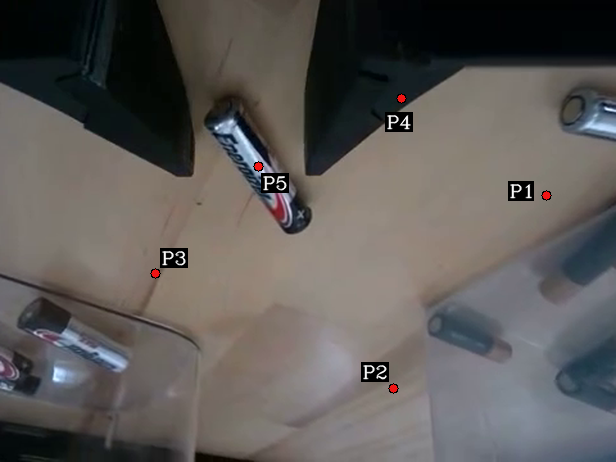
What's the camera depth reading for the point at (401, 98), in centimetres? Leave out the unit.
6.6

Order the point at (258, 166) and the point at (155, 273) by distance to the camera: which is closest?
point at (258, 166)

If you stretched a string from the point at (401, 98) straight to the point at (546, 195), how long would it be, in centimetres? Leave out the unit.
8.5

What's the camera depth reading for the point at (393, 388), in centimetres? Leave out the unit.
24.6

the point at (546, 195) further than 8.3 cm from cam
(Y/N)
Y

